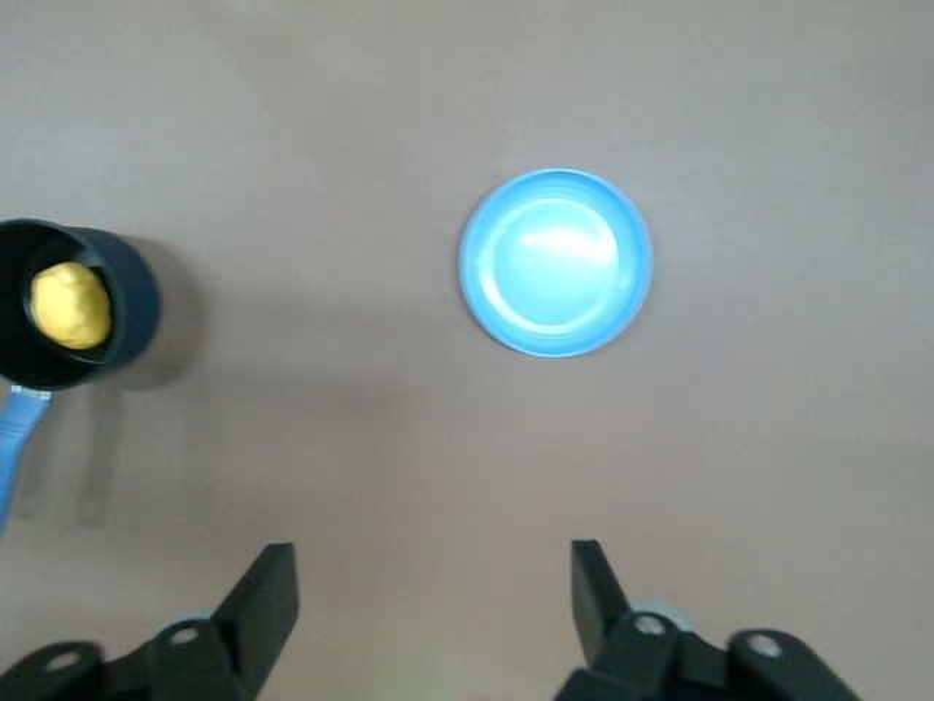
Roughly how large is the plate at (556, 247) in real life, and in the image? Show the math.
True size ≈ 20.3 cm
Opposite edges: (460, 263), (651, 263)
Size in pixels = 651 - 460 = 191 px
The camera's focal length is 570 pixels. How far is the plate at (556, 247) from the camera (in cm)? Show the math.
Distance = focal length × true size / size in pixels = 570 × 20.3 / 191 = 60.6 cm
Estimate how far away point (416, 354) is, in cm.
63.8
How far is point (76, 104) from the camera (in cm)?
60.1
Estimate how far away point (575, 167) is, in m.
0.603
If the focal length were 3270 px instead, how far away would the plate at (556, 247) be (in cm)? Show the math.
Distance = focal length × true size / size in pixels = 3270 × 20.3 / 191 = 347.5 cm
